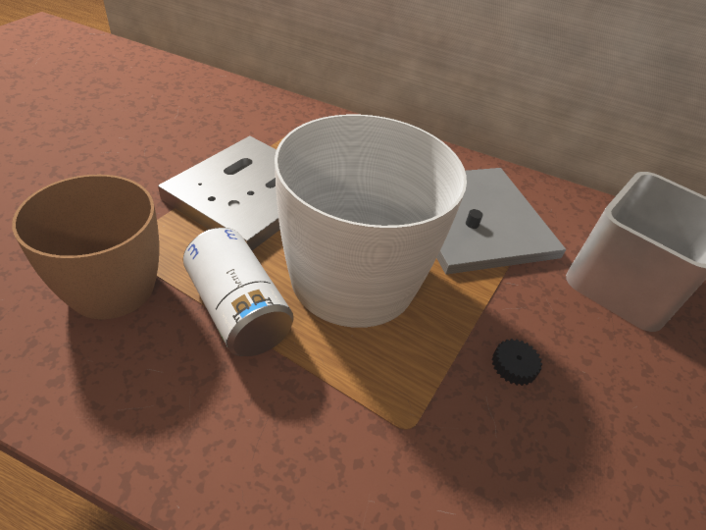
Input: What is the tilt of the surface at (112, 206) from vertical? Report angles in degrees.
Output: 6
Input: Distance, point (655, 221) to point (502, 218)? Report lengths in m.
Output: 0.18
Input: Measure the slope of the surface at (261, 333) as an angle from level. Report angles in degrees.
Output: 90
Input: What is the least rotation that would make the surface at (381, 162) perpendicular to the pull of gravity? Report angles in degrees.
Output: 85
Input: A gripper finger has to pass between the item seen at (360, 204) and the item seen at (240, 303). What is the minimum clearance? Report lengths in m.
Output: 0.02
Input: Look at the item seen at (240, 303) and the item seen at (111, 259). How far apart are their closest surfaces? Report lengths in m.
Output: 0.02
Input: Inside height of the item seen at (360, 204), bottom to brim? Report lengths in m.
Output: 0.15
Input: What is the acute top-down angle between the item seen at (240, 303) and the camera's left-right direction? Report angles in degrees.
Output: 58
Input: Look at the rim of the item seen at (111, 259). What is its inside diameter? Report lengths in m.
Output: 0.11
